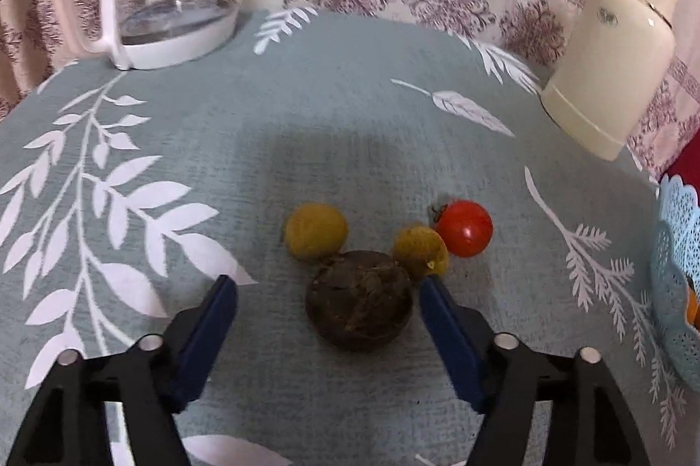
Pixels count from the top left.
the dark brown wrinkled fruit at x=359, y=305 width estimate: 0.043 m
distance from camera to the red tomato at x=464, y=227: 0.140 m
